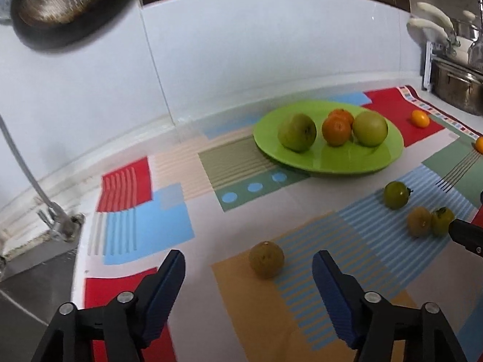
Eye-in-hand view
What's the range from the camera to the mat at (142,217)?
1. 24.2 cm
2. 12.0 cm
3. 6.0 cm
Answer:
1. 24.2 cm
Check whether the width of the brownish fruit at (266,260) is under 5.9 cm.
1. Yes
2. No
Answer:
1. Yes
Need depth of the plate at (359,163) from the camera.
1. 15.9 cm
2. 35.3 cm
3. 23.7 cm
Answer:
3. 23.7 cm
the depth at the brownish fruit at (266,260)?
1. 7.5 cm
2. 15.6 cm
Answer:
2. 15.6 cm
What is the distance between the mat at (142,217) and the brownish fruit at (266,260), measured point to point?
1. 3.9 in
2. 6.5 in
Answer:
2. 6.5 in
